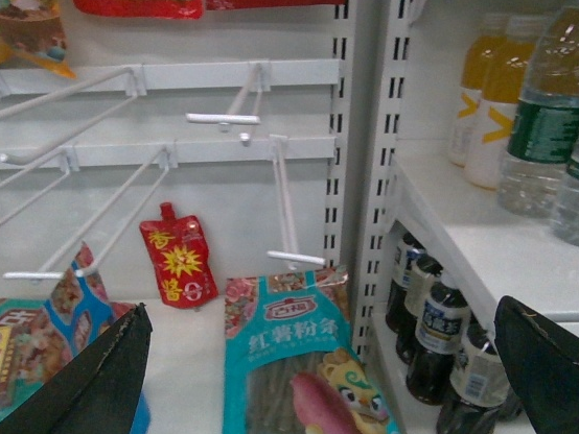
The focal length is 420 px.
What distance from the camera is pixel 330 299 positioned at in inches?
24.44

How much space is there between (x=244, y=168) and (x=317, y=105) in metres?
0.134

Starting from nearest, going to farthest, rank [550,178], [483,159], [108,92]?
[550,178]
[483,159]
[108,92]

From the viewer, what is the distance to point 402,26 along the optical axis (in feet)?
1.736

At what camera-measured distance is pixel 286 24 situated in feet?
1.684

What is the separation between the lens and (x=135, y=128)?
0.549 meters

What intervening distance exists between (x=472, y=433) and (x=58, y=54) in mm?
633

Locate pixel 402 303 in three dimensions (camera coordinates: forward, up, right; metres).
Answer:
(0.651, -0.135, 0.176)

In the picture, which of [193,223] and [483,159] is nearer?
[483,159]

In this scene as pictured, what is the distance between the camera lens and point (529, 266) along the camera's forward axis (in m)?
0.360

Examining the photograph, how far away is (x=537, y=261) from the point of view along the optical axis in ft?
1.207

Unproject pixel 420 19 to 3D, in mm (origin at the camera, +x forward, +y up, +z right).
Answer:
(525, 245, 161)

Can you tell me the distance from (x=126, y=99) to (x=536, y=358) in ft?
1.664

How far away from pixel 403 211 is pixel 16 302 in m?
0.574

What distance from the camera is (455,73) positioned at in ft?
1.832

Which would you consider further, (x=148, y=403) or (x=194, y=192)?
(x=194, y=192)

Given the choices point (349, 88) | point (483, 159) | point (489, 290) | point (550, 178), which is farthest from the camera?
point (349, 88)

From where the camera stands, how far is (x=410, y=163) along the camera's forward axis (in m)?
0.577

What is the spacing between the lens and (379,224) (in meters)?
0.668

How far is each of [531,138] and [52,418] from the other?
1.463 ft

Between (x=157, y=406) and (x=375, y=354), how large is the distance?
1.199 ft

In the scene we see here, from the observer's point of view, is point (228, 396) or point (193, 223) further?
point (193, 223)

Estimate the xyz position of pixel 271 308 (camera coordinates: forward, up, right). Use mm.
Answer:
(618, -136, -28)
